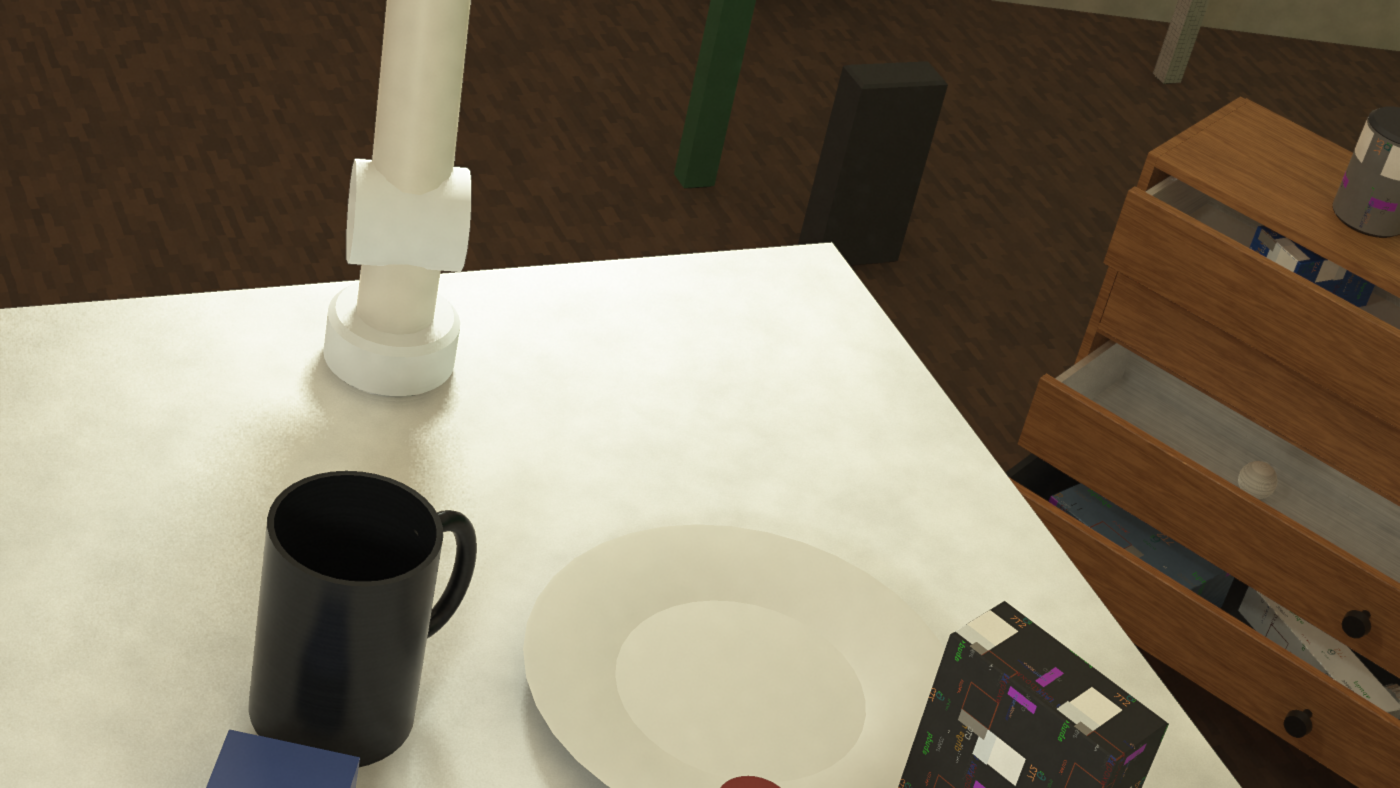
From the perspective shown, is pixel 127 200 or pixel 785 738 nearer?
pixel 785 738

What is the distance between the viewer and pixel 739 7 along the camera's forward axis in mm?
2984

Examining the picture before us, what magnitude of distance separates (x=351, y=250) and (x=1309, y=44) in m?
2.925

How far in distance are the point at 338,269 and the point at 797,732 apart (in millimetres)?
1794

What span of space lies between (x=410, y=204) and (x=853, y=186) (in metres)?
1.774

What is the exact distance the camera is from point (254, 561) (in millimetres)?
1176

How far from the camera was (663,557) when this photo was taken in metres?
1.218

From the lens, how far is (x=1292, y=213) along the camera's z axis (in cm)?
230.5

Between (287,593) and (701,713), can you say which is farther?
(701,713)

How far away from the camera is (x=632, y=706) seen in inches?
44.80

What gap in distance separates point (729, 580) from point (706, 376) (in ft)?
0.619

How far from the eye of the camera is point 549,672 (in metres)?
1.133

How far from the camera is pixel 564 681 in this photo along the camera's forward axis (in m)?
1.131

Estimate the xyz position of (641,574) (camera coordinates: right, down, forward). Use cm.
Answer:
(-3.0, 9.3, 120.6)

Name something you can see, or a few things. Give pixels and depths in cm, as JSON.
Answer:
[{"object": "plate", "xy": [728, 663], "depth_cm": 117.5}]

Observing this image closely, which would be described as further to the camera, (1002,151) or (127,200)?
(1002,151)

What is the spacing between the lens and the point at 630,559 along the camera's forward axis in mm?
1211

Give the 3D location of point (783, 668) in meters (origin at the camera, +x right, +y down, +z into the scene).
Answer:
(0.042, 0.138, 1.180)
